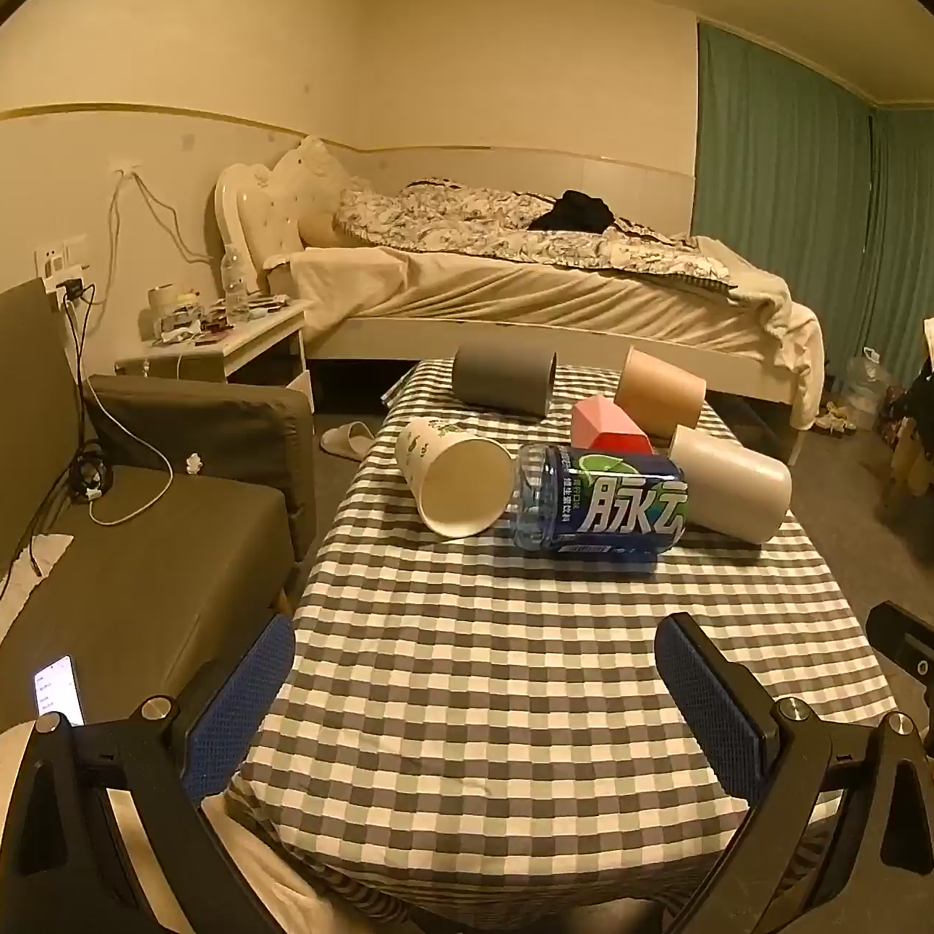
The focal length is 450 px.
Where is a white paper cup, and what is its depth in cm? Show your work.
Position in the image: (459, 474)
Opposite edges: (431, 528), (468, 431)
Apparent size = √((468 - 431)² + (528 - 431)²) = 104 px
Actual size ≈ 6.8 cm
Depth = focal length × actual size / apparent size = 450 × 6.8 / 104 = 29.4 cm
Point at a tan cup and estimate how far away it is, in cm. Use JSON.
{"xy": [660, 396], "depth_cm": 39.5}
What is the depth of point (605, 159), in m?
2.05
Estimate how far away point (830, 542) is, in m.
1.05
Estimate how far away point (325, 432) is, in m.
1.43
